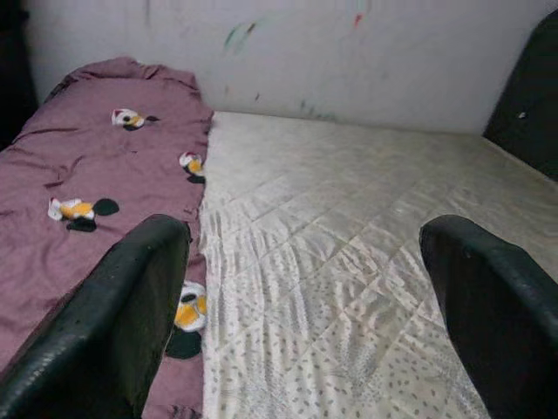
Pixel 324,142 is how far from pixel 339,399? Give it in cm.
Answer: 90.3 centimetres
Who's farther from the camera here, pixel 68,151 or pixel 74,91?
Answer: pixel 74,91
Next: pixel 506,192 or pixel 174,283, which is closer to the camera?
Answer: pixel 174,283
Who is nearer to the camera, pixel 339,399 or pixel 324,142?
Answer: pixel 339,399
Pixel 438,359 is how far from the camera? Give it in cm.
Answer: 55.2 centimetres
